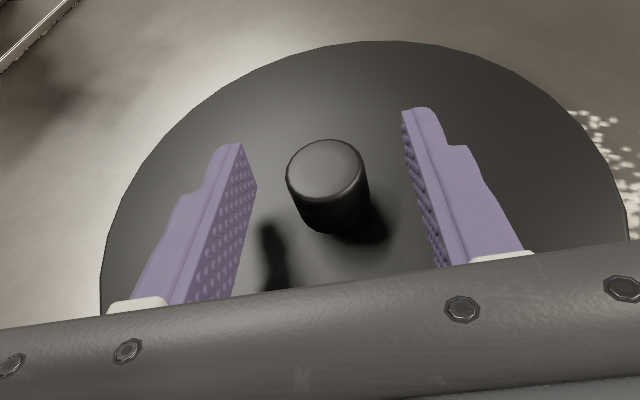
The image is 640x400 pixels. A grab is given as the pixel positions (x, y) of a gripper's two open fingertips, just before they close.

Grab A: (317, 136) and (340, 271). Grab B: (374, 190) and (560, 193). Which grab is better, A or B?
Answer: A

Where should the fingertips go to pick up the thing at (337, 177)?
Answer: [[269, 216], [398, 174]]

